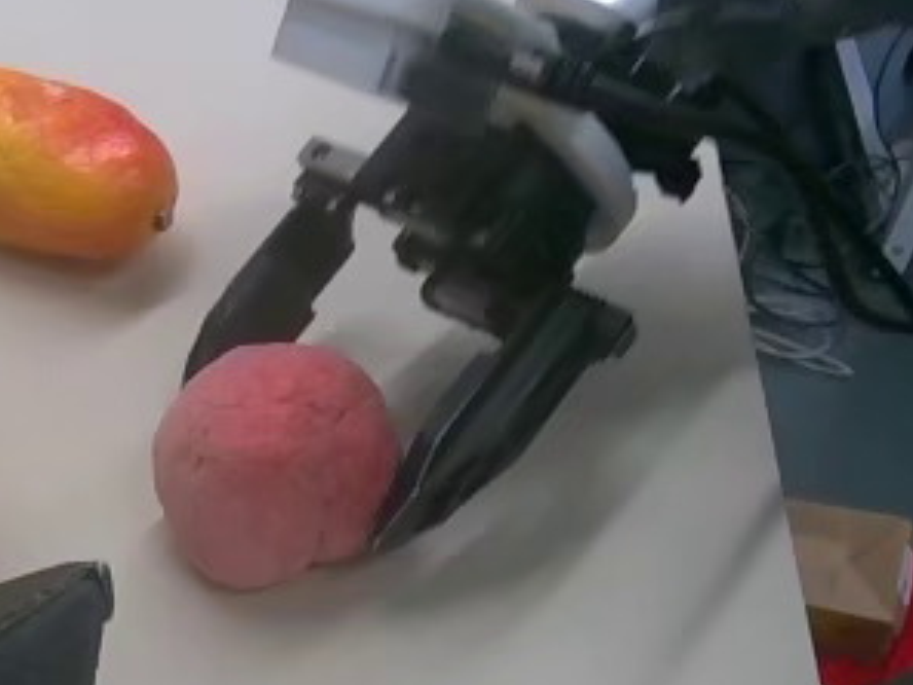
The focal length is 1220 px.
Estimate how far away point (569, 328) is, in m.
0.293
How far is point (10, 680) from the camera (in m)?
0.077
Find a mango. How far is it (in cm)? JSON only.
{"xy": [38, 165], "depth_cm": 36.0}
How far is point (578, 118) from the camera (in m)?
0.282
